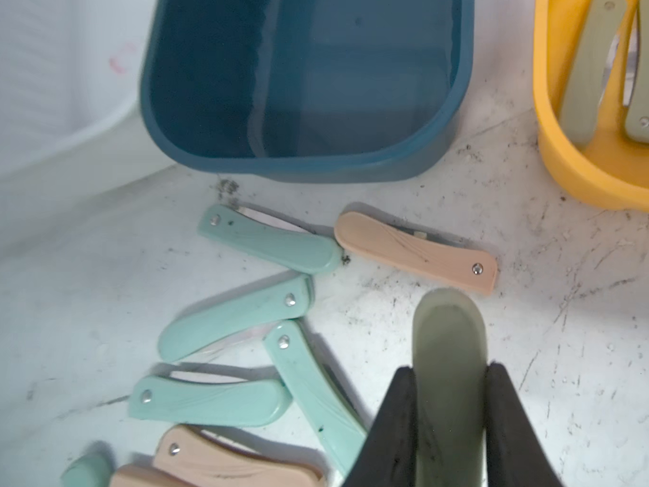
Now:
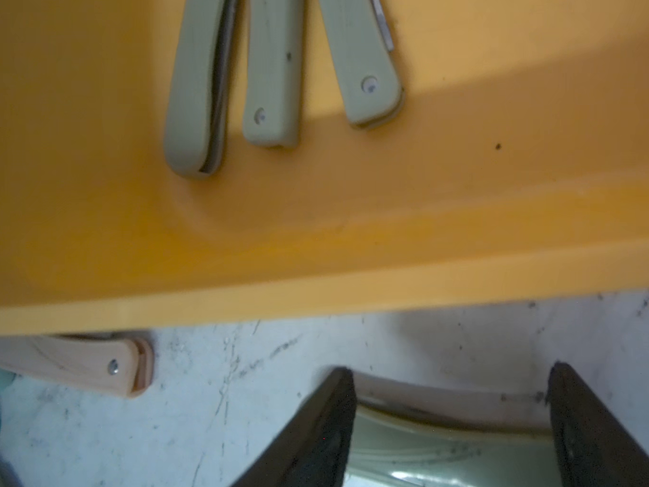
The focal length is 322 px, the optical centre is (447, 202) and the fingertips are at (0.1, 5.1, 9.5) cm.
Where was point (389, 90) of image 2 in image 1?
out of view
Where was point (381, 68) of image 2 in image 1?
out of view
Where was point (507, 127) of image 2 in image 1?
out of view
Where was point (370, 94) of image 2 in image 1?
out of view
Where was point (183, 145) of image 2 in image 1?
[575, 125]
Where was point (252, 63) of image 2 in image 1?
[639, 87]
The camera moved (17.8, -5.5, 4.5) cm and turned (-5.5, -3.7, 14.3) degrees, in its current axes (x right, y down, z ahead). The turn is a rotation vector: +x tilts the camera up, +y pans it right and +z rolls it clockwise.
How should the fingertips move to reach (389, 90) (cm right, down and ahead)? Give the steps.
In image 1: out of view, so can't triangulate
Depth by eye ≈ 11.2 cm
Right of the camera ≈ -2.0 cm
Down from the camera ≈ -3.6 cm
Offset = (right, down, depth) - fingertips = (-2.0, -3.6, 11.2) - (0.1, 5.1, 9.5) = (-2.1, -8.7, 1.7) cm
Between the fingers? no
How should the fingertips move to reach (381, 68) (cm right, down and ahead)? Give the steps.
In image 1: out of view, so can't triangulate
Depth by eye ≈ 11.3 cm
Right of the camera ≈ -2.3 cm
Down from the camera ≈ -4.4 cm
Offset = (right, down, depth) - fingertips = (-2.3, -4.4, 11.3) - (0.1, 5.1, 9.5) = (-2.4, -9.5, 1.8) cm
Between the fingers? no
